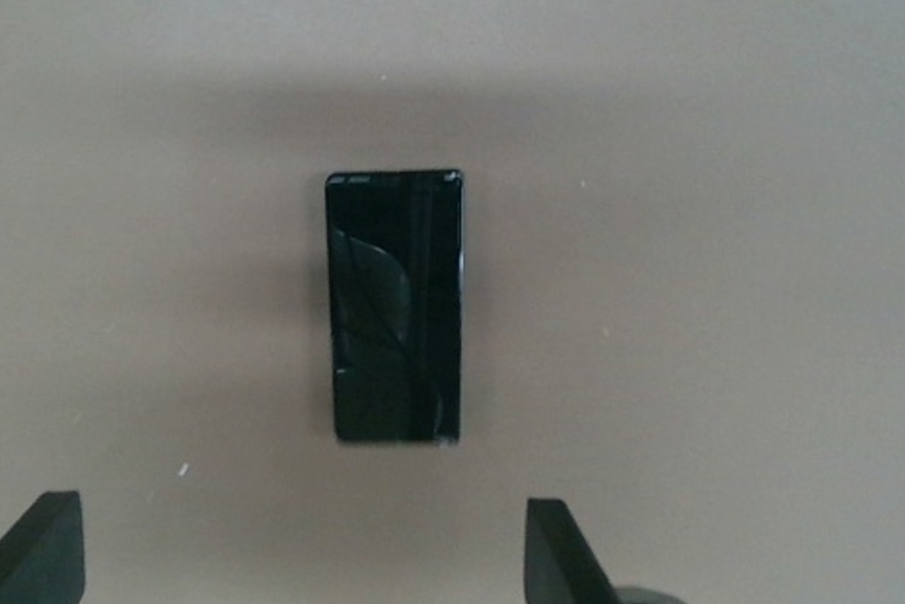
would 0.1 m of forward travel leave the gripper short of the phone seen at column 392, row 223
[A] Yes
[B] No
[A] Yes
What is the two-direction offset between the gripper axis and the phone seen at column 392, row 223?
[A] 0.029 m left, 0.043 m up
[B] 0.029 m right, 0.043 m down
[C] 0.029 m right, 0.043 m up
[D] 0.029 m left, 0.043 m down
[C] 0.029 m right, 0.043 m up
